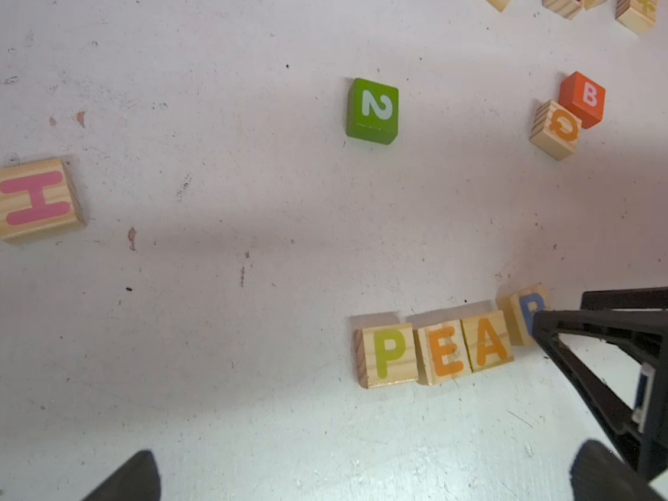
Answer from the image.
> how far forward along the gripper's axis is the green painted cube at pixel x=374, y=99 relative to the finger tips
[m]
I'd say 0.192 meters.
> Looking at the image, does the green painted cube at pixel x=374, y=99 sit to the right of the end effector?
Yes
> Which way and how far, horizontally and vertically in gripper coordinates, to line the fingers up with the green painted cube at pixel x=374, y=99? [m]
The gripper should go 0.015 meters to the right and 0.055 meters up.
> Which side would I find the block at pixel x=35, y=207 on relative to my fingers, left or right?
That's left.
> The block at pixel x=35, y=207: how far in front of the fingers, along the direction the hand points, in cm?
That'd be 10.2 centimeters.
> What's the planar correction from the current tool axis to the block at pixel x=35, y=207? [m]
The alignment correction needed for the block at pixel x=35, y=207 in the tool frame is 0.139 meters to the left and 0.024 meters up.
